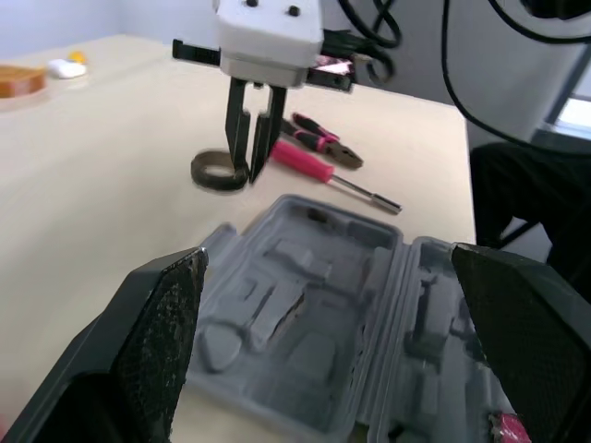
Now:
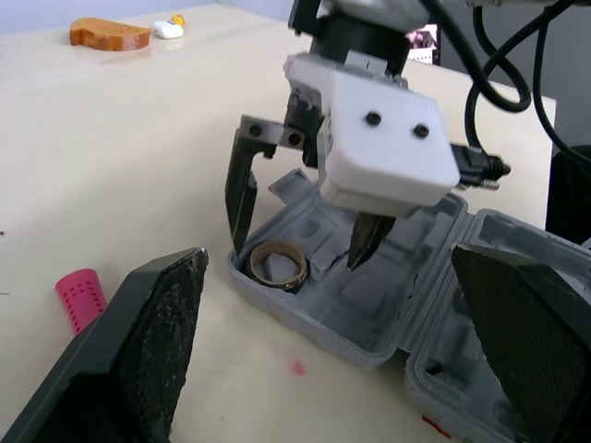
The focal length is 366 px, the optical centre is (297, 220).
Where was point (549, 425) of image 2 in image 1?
on the gripper
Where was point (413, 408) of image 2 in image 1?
out of view
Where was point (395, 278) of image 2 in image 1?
[343, 331]
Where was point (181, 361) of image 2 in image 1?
on the gripper
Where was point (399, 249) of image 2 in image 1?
[342, 295]
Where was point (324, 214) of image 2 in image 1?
[261, 269]
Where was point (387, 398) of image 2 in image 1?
out of view
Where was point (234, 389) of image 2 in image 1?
out of view
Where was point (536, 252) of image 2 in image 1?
hidden
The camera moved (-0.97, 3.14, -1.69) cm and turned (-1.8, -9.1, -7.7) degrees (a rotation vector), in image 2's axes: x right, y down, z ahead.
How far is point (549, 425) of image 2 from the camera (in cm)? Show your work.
Match in image 1: it moves with the camera, so can't triangulate
Estimated depth ≈ 6.4 cm
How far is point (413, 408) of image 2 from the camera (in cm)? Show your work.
Match in image 1: out of view, so can't triangulate
Estimated depth ≈ 19.1 cm
